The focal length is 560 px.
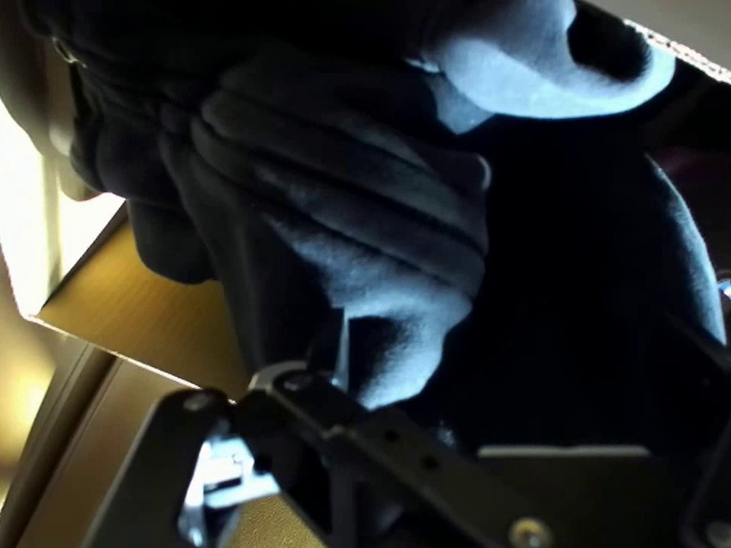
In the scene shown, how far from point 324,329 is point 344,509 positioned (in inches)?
2.11

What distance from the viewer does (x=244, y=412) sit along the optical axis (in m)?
0.115

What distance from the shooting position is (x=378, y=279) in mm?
170

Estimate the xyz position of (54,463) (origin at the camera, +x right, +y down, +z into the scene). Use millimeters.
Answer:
(-228, 140, 426)

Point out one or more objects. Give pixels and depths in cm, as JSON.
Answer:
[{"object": "jacket", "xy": [380, 205], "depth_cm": 17.0}]

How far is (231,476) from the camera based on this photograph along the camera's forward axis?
0.374 feet

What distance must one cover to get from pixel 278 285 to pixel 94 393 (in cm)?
34.8

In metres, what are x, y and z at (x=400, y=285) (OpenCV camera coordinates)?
(0.011, 0.004, 0.172)

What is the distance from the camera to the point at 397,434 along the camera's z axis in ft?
0.302

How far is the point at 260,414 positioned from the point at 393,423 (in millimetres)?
33

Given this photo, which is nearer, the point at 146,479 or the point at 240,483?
the point at 146,479

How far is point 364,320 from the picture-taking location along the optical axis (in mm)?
176

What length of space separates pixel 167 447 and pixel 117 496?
12 mm

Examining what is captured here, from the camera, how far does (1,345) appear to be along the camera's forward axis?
1.420 ft

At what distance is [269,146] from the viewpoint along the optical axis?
0.560 feet

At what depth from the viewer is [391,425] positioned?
9.4cm

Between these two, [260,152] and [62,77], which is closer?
[260,152]

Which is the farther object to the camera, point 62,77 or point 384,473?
point 62,77
